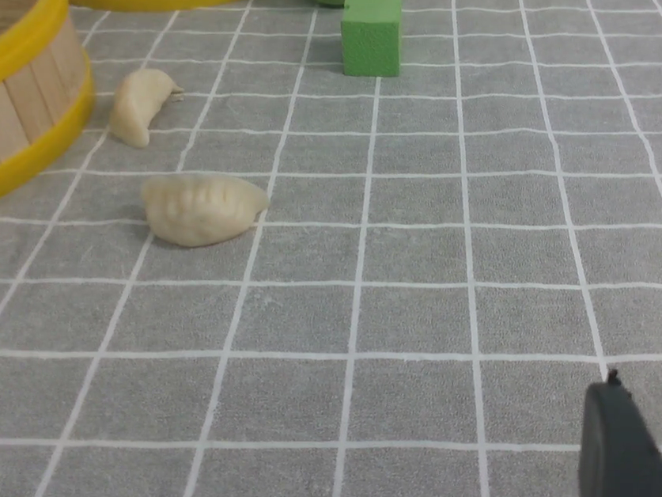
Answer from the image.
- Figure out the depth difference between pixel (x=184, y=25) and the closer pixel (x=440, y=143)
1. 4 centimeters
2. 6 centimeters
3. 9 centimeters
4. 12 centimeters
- 4
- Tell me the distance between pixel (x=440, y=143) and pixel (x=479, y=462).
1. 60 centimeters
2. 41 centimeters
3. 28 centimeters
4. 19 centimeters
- 4
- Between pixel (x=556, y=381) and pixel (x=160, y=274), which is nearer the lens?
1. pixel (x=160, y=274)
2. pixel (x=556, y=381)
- 2
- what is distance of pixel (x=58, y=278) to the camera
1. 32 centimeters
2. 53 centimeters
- 1
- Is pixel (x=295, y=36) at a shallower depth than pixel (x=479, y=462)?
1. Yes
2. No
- 2
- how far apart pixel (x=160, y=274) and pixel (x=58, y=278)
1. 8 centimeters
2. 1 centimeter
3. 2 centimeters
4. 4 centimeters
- 4
